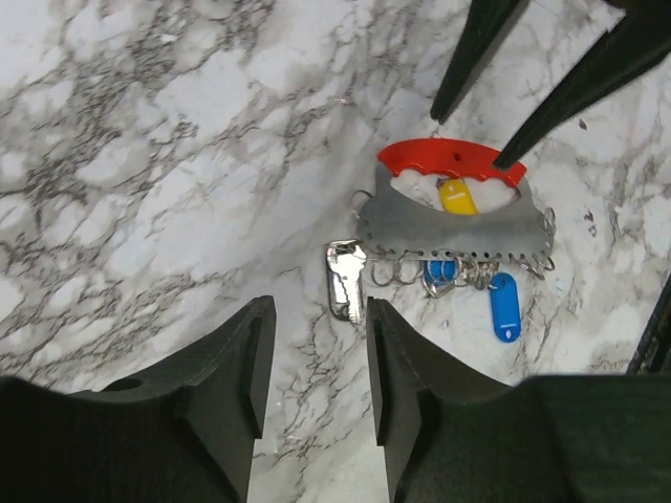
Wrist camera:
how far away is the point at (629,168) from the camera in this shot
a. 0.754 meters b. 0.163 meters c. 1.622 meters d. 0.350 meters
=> d
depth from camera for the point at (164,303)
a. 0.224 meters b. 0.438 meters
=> a
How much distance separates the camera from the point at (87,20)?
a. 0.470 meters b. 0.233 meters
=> b
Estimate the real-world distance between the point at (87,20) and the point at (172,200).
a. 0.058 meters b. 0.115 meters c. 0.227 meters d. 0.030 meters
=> b
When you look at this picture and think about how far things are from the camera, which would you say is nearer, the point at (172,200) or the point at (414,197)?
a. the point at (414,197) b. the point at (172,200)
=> b
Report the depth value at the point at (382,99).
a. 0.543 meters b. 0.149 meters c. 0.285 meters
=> c
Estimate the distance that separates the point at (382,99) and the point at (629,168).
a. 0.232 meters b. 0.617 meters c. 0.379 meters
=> a
